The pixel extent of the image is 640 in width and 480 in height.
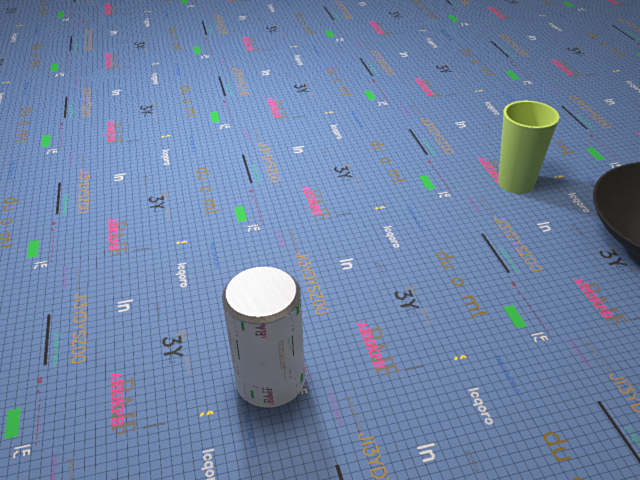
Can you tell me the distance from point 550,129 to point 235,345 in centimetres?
46.6

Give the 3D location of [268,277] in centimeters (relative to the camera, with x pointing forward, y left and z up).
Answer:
(56.0, 4.4, -3.2)

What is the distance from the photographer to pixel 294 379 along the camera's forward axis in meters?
0.590

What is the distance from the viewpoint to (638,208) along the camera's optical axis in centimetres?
80.9

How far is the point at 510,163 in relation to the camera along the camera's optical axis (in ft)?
2.693

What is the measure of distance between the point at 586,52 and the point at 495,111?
28.3cm

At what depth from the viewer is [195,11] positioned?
1333 millimetres

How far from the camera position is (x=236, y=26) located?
1.272m

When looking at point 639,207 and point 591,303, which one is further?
point 639,207

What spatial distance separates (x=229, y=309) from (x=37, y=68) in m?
0.823

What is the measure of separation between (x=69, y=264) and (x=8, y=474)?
0.265m

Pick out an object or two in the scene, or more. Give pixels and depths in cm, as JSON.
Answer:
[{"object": "cup", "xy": [525, 144], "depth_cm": 79.1}]

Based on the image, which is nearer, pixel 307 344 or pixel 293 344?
pixel 293 344

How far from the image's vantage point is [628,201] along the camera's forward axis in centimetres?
81.1

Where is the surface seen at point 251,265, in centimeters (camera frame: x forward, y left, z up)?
(75.2, 7.8, -2.9)

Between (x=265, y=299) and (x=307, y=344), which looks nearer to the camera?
(x=265, y=299)

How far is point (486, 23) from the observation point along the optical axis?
1.261 meters

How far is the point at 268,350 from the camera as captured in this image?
548mm
